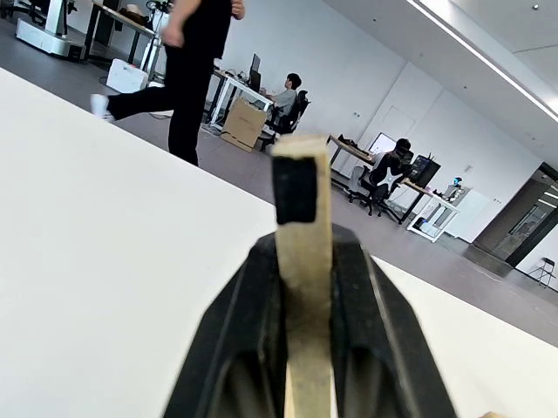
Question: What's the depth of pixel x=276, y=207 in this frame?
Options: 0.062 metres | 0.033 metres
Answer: 0.062 metres

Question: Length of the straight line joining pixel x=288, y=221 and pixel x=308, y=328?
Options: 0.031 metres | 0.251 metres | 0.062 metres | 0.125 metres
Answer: 0.031 metres

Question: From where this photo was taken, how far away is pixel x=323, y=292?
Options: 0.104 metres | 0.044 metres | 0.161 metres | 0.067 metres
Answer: 0.067 metres

